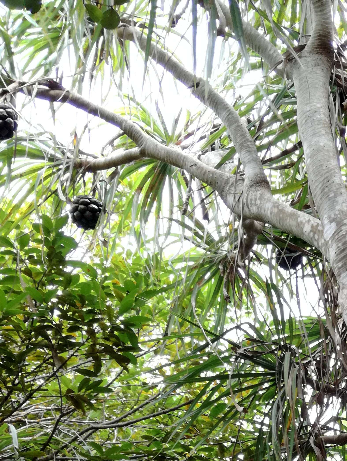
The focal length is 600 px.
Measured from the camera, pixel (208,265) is 3.07 metres away.
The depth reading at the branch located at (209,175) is 2.41 metres.
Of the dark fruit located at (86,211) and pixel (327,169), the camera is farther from the dark fruit located at (86,211).
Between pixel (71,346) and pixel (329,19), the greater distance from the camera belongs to pixel (71,346).
